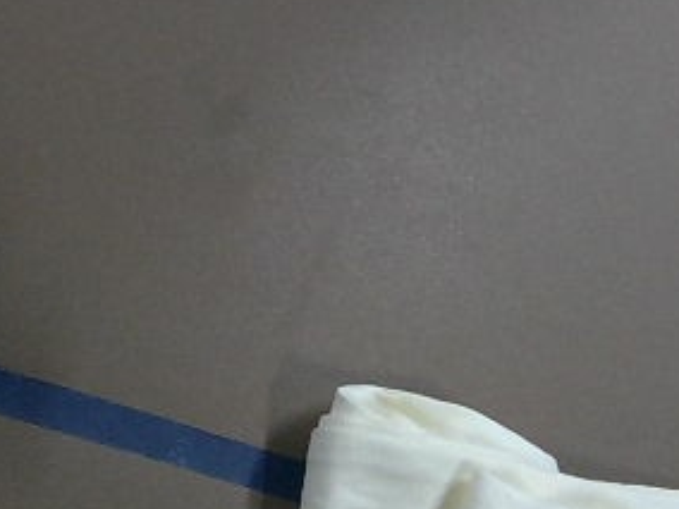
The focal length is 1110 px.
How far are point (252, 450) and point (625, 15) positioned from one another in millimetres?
195

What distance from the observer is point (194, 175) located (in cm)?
28.0

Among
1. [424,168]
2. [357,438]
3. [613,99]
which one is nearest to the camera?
[357,438]

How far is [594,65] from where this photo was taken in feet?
1.16

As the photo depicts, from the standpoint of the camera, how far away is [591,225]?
33.6 centimetres

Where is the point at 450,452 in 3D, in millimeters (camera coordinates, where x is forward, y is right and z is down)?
(281, 28, 49)

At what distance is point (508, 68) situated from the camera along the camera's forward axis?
1.105 ft

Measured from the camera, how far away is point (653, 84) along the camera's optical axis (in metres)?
0.36

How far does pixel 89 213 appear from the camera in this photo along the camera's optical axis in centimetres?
26.4

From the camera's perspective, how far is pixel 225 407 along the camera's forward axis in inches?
10.58

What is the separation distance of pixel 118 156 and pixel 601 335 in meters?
0.15

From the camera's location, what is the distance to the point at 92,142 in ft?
0.88

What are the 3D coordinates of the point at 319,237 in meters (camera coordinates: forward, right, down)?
(0.292, -0.005, -0.004)

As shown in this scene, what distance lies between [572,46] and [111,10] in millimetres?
149

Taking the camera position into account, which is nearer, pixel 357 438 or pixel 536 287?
pixel 357 438

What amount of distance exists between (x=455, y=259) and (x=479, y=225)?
1.4cm

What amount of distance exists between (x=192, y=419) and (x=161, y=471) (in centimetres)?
1.5

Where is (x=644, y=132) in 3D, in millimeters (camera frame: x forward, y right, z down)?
(355, 96, -39)

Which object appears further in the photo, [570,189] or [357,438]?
[570,189]

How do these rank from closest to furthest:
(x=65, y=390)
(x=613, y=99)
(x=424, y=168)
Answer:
(x=65, y=390) → (x=424, y=168) → (x=613, y=99)

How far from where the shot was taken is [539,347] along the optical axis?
1.036 ft

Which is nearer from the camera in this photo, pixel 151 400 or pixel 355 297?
pixel 151 400
